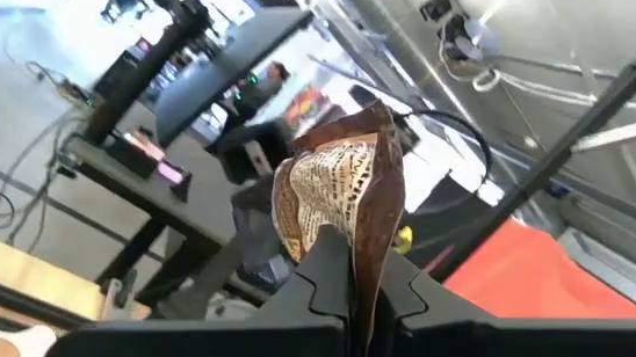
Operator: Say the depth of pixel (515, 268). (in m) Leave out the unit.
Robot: 2.24
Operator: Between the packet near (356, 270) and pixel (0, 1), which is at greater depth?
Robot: pixel (0, 1)
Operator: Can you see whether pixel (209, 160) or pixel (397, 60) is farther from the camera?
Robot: pixel (397, 60)
